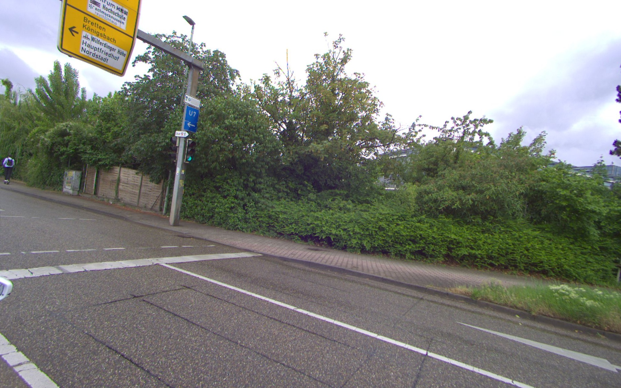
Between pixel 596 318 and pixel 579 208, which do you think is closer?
pixel 596 318

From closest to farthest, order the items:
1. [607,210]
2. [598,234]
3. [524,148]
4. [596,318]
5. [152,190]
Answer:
[596,318], [607,210], [598,234], [524,148], [152,190]

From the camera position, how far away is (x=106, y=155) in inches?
727

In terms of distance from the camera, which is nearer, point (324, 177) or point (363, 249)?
point (363, 249)

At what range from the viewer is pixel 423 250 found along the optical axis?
11927mm

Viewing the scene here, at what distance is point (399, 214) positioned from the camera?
11.8m

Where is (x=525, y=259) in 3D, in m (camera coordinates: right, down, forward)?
(7.58, 1.93, 11.33)

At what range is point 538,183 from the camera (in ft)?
39.5

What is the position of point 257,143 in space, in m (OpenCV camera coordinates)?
(-2.23, -2.36, 13.18)

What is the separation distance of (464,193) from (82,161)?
19923mm

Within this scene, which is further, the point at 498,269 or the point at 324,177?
the point at 324,177

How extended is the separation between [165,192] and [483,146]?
1622 centimetres

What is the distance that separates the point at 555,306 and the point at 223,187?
1124cm

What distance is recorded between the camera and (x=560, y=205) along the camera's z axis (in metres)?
11.3

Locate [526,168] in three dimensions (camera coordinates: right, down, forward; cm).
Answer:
(876, -134, 1304)

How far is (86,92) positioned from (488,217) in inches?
978

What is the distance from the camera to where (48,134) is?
18.1 meters

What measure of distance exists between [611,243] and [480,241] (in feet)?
15.2

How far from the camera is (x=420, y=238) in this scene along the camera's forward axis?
11648mm

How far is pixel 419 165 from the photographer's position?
17577 mm

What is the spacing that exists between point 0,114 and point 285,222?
3486 centimetres

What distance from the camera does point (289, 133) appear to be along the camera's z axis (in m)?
14.1

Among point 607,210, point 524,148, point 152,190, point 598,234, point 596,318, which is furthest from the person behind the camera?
point 152,190
